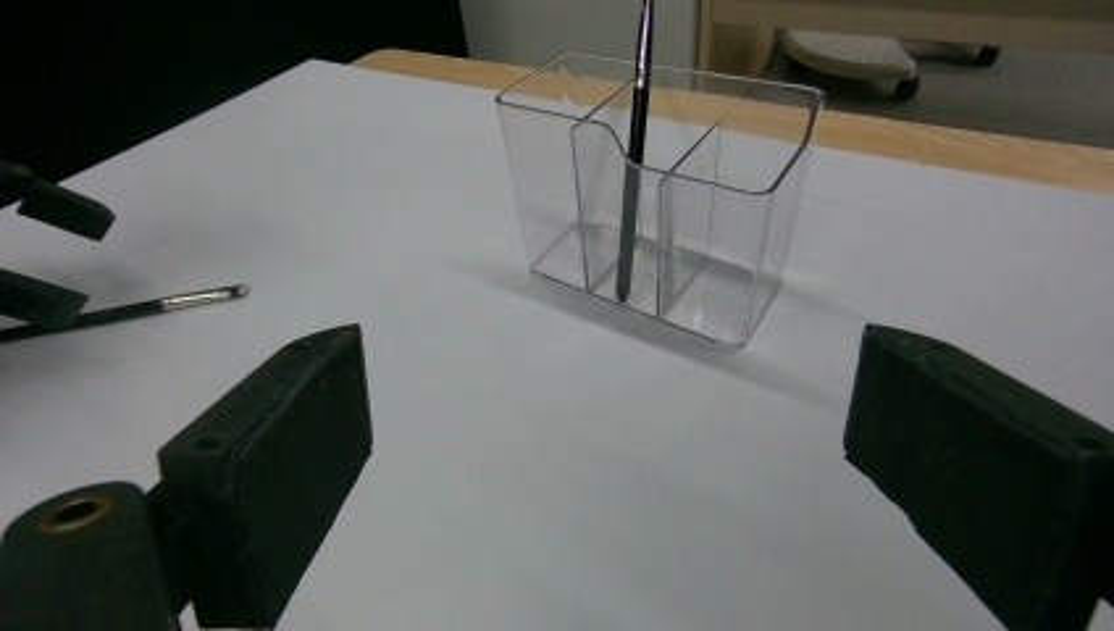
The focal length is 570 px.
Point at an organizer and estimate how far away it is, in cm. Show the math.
Pixel: (729, 127)
Edge pixels: (614, 302), (666, 68)
Span in the image = √((666 - 614)² + (302 - 68)²) = 240 px
Actual span ≈ 11.2 cm
Distance from the camera = focal length · actual span / span in the image = 570 · 11.2 / 240 = 26.6 cm
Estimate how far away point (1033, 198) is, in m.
0.319
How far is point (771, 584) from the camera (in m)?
0.191
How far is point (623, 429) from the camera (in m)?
0.241
